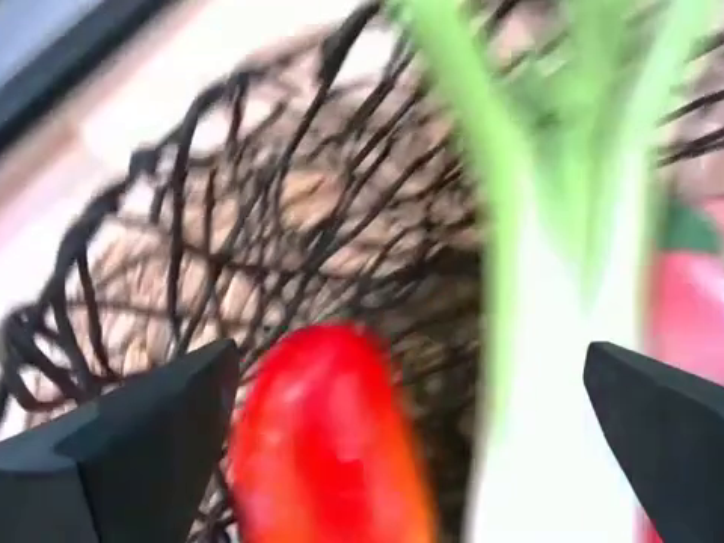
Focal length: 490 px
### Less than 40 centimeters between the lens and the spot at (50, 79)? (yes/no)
Yes

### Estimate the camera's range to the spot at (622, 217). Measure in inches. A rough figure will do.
About 6 inches

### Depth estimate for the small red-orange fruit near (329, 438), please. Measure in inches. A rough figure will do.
About 6 inches

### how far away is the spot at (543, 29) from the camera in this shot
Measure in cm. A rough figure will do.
About 29 centimeters

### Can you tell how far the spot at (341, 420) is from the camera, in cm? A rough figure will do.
About 15 centimeters

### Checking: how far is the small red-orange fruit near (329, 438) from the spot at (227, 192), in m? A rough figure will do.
About 0.14 meters

